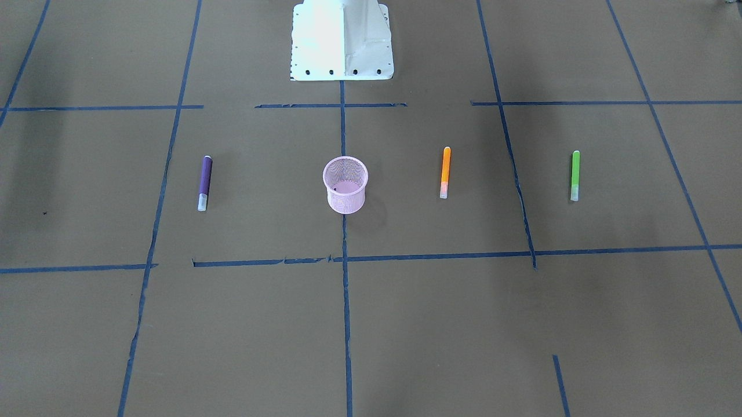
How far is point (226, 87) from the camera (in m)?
1.005
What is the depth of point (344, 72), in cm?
100.6
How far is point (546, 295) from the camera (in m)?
0.818
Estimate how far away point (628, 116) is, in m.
1.019
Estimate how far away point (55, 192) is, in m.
0.866
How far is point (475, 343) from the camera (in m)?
0.778
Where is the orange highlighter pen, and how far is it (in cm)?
(446, 172), 92.0 cm
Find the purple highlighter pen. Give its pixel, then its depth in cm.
(207, 166), 89.9 cm
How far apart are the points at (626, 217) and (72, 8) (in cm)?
151.3
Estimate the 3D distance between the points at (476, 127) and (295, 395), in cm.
71.9
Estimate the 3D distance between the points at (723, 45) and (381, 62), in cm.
97.7
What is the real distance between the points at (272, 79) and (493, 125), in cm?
56.9
